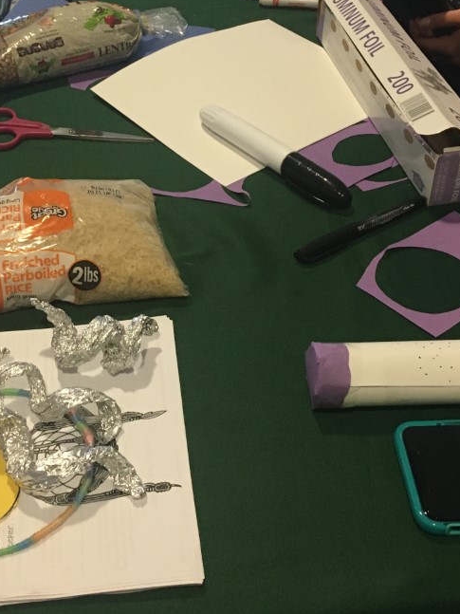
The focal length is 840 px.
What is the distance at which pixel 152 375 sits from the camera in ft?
2.27

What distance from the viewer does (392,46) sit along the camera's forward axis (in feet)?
3.08

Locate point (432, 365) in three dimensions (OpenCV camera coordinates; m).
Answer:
(0.15, 0.04, 0.67)

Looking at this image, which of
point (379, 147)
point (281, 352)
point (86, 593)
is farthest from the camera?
point (379, 147)

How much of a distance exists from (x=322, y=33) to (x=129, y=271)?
1.68ft

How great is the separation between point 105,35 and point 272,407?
557 mm

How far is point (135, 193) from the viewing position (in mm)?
817

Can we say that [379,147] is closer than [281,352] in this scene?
No

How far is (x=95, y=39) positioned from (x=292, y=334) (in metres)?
0.49

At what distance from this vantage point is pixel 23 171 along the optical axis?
887 mm

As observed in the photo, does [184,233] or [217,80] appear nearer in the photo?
[184,233]

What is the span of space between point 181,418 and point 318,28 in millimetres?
634

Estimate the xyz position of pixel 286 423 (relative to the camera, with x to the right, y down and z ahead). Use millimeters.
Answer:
(43, 89, 670)

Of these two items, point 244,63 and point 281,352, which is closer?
point 281,352

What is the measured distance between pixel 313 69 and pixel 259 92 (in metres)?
0.09

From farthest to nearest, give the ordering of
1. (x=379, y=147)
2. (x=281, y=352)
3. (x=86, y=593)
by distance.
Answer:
(x=379, y=147)
(x=281, y=352)
(x=86, y=593)

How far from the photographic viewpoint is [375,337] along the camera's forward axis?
0.74m

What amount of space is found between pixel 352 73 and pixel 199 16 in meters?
0.26

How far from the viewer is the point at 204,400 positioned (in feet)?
2.24

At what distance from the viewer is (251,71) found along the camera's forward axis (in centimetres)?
103

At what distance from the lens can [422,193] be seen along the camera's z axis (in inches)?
33.9

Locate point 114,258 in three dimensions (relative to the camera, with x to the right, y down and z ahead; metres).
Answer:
(-0.10, -0.04, 0.74)

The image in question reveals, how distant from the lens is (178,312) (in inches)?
29.4
